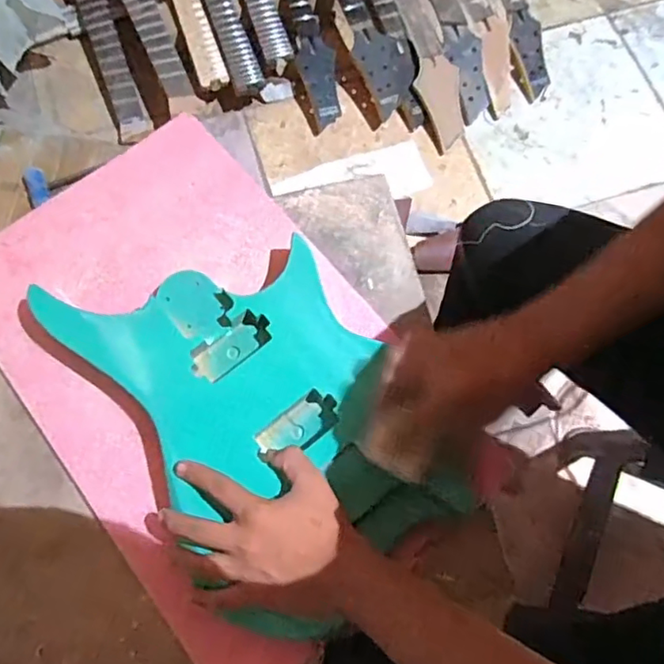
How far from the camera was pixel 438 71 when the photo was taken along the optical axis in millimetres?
1136

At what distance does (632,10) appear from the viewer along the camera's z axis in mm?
1276

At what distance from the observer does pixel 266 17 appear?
1.146 m

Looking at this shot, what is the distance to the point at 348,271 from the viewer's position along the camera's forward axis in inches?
24.33

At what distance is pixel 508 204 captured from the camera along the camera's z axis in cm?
58.5

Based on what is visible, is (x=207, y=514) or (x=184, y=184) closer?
(x=207, y=514)

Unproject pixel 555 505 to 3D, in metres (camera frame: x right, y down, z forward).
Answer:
(0.353, 0.278, 0.965)

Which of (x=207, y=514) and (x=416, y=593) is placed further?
(x=207, y=514)

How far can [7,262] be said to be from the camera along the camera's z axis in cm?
59.8

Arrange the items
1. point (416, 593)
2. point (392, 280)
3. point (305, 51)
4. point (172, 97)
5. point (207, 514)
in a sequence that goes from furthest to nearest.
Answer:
point (305, 51), point (172, 97), point (392, 280), point (207, 514), point (416, 593)

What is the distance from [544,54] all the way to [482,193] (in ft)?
1.110

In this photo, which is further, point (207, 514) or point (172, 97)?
point (172, 97)

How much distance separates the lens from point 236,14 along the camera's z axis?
1140 millimetres

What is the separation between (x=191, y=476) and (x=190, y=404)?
0.224ft

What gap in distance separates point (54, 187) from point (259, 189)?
2.017 ft

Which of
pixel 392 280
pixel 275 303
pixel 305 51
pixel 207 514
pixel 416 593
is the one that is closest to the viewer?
pixel 416 593

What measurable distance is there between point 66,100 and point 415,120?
0.691 metres

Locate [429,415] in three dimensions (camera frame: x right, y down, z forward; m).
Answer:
(0.077, 0.068, 0.477)

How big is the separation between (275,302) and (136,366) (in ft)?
0.474

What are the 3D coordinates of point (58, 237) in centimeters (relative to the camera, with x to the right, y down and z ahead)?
(-30.2, -10.4, 61.4)

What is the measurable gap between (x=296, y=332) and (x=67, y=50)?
97.8 centimetres

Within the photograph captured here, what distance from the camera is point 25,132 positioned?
43.58 inches

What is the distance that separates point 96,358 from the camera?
1.732 ft
